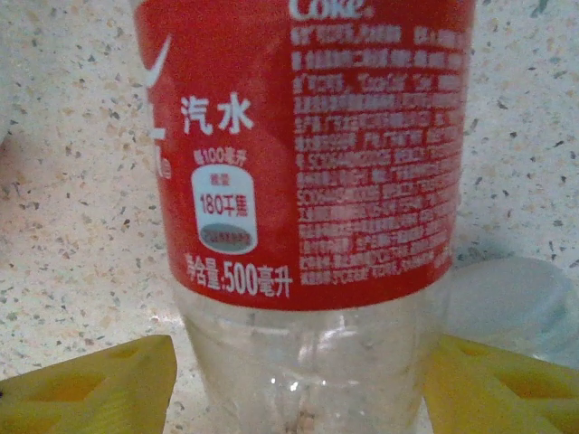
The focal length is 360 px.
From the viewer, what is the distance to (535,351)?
0.327 ft

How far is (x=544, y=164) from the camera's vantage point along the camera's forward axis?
0.348 feet

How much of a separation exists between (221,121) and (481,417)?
0.070 m

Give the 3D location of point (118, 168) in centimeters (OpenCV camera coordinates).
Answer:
(-5.5, -1.6, 11.1)

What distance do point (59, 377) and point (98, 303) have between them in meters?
0.060

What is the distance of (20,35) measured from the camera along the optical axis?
0.334 ft

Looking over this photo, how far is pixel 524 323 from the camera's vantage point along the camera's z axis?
98 mm

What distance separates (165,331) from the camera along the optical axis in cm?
12.7

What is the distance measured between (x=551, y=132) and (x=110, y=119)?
0.433 feet

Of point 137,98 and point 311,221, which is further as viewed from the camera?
point 137,98

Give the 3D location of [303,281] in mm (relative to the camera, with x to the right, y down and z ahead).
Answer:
(2, 11, 63)

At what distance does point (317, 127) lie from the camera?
0.056 metres

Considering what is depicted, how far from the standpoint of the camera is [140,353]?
7.7 cm

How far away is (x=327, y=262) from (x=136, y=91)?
0.082 metres

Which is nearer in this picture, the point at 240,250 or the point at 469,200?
the point at 240,250

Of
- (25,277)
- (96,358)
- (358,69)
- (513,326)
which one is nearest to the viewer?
(358,69)

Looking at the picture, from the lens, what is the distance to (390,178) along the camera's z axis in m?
0.061

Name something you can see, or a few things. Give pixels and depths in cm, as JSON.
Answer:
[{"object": "empty Coke bottle", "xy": [308, 182], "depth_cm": 5.8}]
